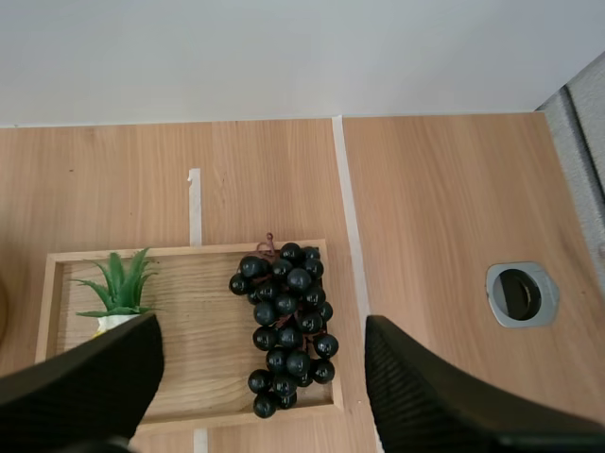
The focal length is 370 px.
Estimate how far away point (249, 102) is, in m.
0.397
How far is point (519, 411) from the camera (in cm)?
5.9
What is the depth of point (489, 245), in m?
0.412
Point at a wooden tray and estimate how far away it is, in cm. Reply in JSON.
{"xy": [206, 323], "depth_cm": 35.1}
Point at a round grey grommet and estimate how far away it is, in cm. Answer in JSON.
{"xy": [522, 290], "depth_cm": 40.0}
